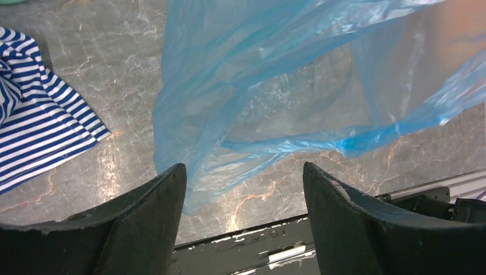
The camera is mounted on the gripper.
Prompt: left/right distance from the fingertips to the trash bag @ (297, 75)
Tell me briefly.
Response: Maybe 8.7 cm to the right.

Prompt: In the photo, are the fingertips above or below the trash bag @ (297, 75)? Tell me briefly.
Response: In the photo, the fingertips are below the trash bag @ (297, 75).

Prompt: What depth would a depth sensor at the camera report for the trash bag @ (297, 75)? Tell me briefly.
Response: 40.7 cm or so.

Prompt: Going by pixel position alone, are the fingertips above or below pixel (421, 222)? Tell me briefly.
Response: In the shot, the fingertips are above pixel (421, 222).

